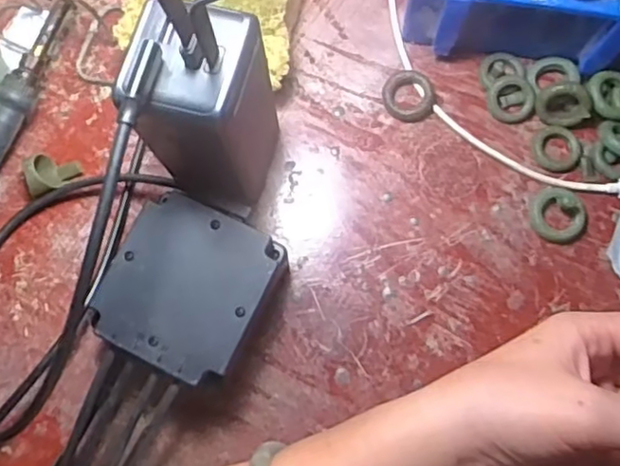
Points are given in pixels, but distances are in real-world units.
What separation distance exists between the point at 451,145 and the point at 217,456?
0.22 meters

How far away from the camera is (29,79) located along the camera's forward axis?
0.35 metres

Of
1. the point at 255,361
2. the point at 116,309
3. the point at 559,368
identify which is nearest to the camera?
the point at 559,368

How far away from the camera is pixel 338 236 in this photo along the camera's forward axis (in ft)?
1.20

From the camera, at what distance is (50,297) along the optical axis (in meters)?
0.36

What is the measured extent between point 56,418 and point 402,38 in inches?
11.65

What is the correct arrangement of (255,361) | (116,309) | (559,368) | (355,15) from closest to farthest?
(559,368), (116,309), (255,361), (355,15)

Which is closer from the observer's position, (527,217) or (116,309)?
(116,309)

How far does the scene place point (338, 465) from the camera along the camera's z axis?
286mm

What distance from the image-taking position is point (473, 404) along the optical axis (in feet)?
0.92

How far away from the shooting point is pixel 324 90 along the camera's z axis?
15.13 inches

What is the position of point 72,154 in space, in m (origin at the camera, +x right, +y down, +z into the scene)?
(-0.144, -0.049, 0.379)

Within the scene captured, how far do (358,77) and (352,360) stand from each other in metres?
0.17

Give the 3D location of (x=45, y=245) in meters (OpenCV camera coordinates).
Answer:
(-0.153, 0.006, 0.368)

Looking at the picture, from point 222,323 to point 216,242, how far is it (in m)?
0.04

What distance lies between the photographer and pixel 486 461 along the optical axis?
282 mm

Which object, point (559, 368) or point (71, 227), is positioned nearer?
point (559, 368)

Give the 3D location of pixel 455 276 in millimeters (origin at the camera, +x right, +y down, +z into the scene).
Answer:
(83, 23, 363)

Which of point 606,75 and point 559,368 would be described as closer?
point 559,368

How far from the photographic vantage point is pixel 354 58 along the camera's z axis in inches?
15.36

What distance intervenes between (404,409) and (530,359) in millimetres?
60

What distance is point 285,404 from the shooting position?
0.35 metres
